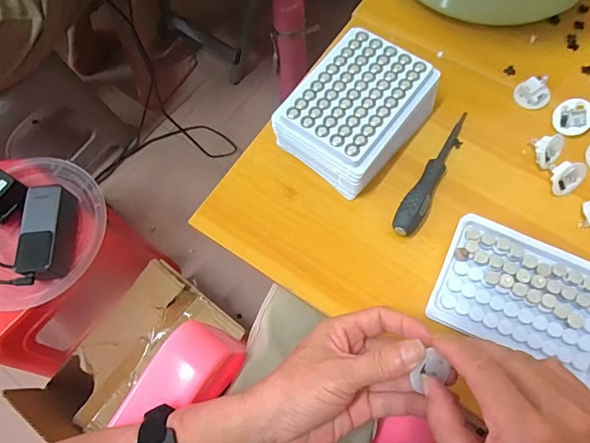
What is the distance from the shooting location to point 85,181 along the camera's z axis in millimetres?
636

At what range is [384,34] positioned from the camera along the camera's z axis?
448mm

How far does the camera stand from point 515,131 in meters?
0.407

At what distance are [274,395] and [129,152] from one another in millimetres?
764

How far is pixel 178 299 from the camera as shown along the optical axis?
68.2 cm

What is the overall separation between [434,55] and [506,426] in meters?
0.352

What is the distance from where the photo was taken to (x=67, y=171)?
632 millimetres

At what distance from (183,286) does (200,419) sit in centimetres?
41.6

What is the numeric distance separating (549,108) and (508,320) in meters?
0.214

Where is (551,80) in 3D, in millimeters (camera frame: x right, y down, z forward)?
(252, -139, 420)

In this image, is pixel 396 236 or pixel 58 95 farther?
pixel 58 95

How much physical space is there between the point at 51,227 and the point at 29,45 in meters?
0.265

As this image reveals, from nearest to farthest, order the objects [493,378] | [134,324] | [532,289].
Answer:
[493,378], [532,289], [134,324]

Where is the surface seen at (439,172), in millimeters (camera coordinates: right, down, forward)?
(130, -44, 384)

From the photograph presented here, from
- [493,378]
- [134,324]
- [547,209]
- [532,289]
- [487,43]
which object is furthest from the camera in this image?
[134,324]

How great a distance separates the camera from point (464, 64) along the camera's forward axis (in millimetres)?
432

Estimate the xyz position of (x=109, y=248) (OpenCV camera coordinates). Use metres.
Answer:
(-0.276, 0.040, 0.630)

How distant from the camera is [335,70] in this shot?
374 mm

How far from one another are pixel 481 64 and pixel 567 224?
0.179 m

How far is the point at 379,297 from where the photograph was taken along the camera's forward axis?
1.196 ft

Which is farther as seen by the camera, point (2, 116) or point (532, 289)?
point (2, 116)

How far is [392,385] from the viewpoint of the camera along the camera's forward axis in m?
0.314
